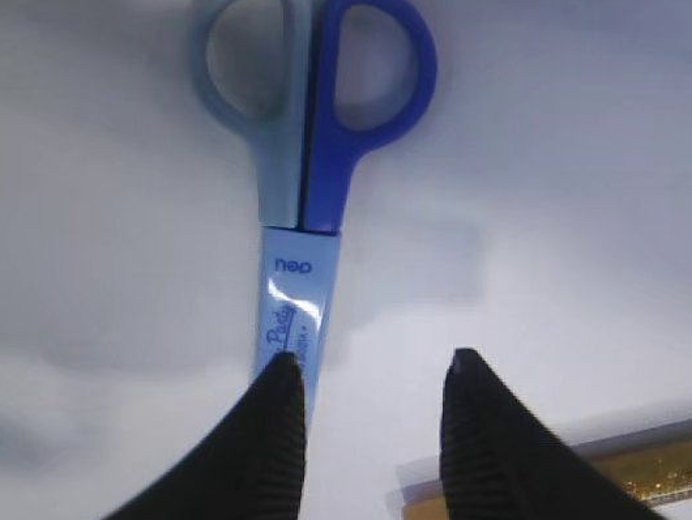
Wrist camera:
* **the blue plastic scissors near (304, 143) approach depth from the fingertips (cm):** 4.1
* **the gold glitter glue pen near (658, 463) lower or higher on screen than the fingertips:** lower
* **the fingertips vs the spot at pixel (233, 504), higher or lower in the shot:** higher
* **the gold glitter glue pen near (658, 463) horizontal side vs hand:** right
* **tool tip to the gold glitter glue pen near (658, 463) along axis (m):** 0.024
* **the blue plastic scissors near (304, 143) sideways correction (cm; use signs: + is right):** -1.3
